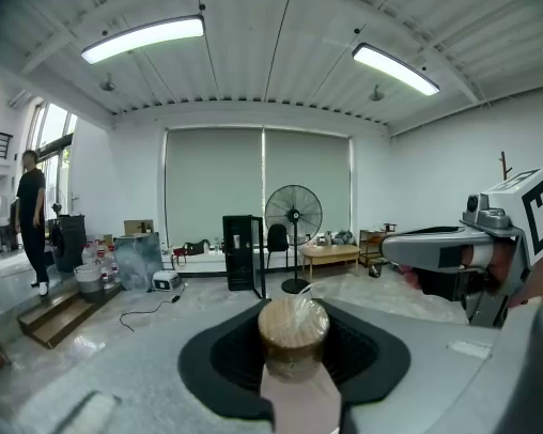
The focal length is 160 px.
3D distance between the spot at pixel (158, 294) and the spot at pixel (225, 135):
2.66 meters
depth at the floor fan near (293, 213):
1.98 meters
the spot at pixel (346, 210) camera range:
2.93 meters
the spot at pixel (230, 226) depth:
2.12 meters
